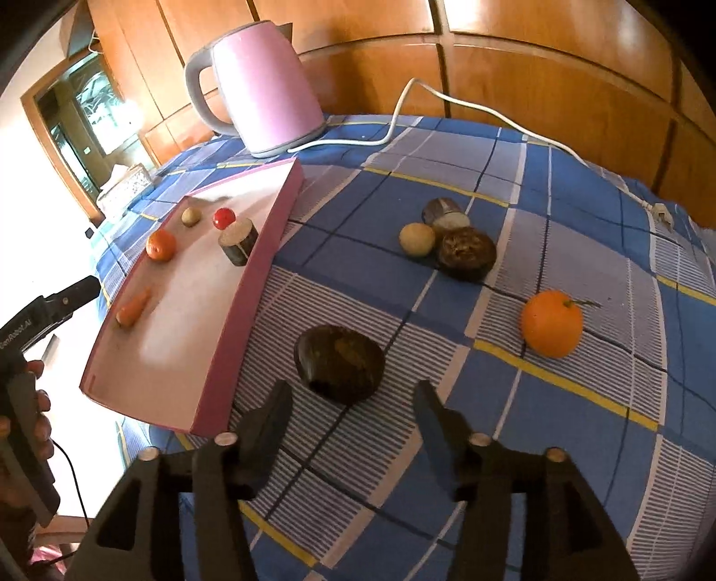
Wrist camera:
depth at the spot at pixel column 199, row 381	17 cm
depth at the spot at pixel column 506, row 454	7 cm
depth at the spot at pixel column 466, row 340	16 cm
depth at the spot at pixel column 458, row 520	10 cm
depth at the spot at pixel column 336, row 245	22 cm
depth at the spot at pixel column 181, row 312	21 cm
